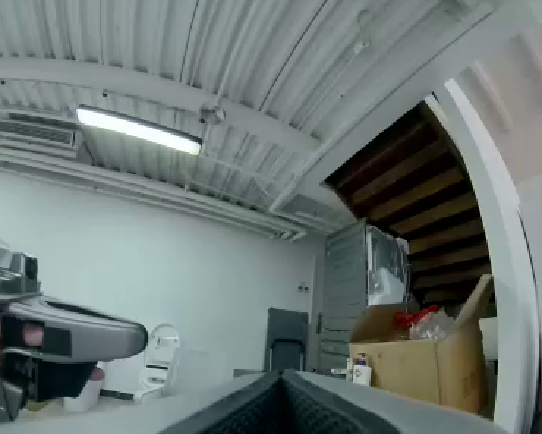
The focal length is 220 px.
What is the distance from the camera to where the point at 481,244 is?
1.635 metres

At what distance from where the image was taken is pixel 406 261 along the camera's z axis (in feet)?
5.296

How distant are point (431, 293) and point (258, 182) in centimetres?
263.2

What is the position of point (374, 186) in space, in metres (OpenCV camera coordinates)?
(1.047, -0.333, 2.157)

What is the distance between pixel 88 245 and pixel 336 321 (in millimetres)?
2905

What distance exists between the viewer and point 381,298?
1.324 meters

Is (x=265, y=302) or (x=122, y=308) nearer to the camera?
(x=122, y=308)

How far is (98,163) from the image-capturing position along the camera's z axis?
8.686ft

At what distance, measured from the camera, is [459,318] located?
564 millimetres

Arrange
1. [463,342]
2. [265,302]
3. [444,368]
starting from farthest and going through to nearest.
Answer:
[265,302]
[463,342]
[444,368]

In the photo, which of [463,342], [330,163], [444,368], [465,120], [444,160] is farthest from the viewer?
[330,163]

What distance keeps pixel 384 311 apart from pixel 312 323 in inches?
85.24

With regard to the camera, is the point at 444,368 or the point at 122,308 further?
the point at 122,308

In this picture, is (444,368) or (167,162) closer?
(444,368)

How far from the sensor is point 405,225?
215.0cm

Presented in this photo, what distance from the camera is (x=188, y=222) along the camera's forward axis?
296.1cm

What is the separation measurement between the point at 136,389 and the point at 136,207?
225.8 cm

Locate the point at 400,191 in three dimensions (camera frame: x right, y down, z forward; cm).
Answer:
(127.8, -29.4, 202.7)

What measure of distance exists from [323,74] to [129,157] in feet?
7.793

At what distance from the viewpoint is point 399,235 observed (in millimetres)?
1716

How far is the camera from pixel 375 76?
4.872ft

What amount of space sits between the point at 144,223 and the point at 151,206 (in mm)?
274

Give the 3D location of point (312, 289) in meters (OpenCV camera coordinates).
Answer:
(0.660, 1.128, 3.285)
